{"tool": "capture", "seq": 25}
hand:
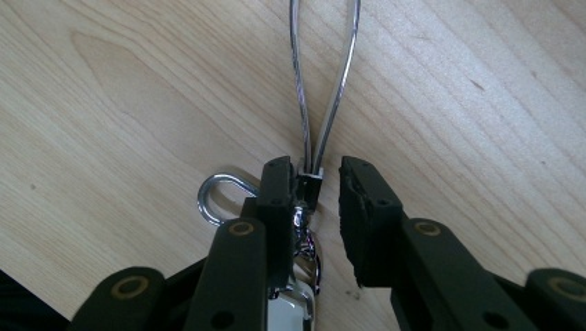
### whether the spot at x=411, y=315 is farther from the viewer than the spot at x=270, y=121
No.

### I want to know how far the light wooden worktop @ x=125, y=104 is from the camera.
Looking through the camera, the light wooden worktop @ x=125, y=104 is about 12.0 centimetres away.

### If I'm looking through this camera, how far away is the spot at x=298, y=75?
The depth of the spot at x=298, y=75 is 10.7 centimetres.

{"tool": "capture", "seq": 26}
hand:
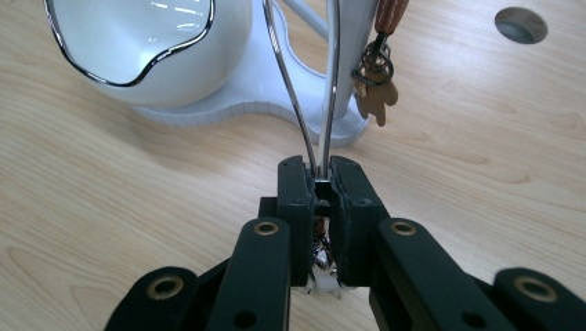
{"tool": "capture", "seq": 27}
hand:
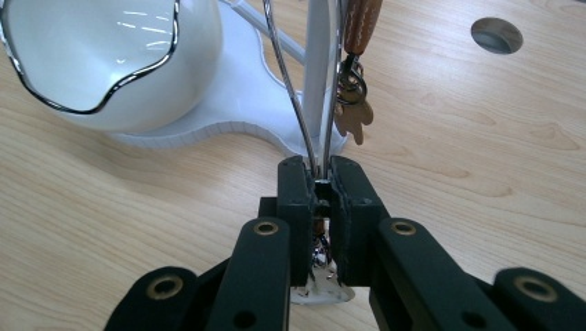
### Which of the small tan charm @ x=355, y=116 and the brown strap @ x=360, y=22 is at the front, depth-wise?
Between the brown strap @ x=360, y=22 and the small tan charm @ x=355, y=116, the nearer to the camera turns out to be the brown strap.

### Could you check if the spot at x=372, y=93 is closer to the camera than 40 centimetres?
Yes.

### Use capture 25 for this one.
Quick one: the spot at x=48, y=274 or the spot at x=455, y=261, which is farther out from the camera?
From the camera's viewpoint, the farther of the spot at x=455, y=261 and the spot at x=48, y=274 is the spot at x=48, y=274.

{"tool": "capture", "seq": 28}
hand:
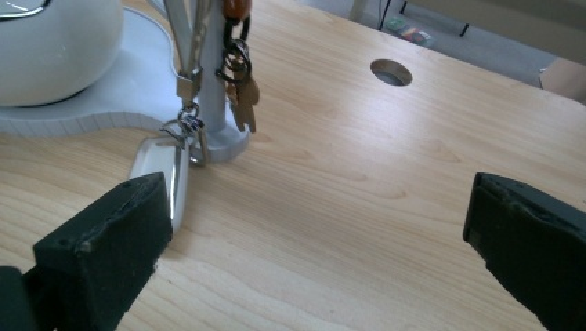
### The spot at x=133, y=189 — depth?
The depth of the spot at x=133, y=189 is 7.7 centimetres.

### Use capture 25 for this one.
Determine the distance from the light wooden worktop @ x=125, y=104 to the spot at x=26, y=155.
The light wooden worktop @ x=125, y=104 and the spot at x=26, y=155 are 5.6 centimetres apart.

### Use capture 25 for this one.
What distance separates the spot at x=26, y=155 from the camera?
The range from the camera to the spot at x=26, y=155 is 13.2 centimetres.

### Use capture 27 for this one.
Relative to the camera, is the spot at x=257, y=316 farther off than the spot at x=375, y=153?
No.

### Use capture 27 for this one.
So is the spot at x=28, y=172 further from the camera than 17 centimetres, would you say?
Yes.

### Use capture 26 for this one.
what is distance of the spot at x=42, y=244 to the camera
The spot at x=42, y=244 lies at roughly 21.5 centimetres from the camera.

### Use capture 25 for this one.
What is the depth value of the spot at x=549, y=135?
The distance from the camera to the spot at x=549, y=135 comes out to 10.3 centimetres.

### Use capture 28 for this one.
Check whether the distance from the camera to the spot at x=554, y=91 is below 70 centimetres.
No.

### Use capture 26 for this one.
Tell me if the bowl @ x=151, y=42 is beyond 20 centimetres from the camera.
Yes.

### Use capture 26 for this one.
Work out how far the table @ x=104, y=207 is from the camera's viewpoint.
The camera is separated from the table @ x=104, y=207 by 22.6 centimetres.

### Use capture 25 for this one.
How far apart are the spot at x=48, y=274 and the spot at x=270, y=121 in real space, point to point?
The Euclidean distance from the spot at x=48, y=274 to the spot at x=270, y=121 measures 13.7 centimetres.

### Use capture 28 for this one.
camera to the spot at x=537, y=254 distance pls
The spot at x=537, y=254 is at a depth of 6.5 centimetres.

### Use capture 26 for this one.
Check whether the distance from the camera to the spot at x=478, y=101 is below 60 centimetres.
Yes.

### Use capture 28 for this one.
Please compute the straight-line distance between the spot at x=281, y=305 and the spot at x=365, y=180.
Straight-line distance, the spot at x=281, y=305 to the spot at x=365, y=180: 11.6 centimetres.

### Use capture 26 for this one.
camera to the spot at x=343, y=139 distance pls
The spot at x=343, y=139 is at a depth of 23.5 centimetres.

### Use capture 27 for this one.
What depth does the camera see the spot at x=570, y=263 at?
From the lens, the spot at x=570, y=263 is about 20.8 centimetres away.

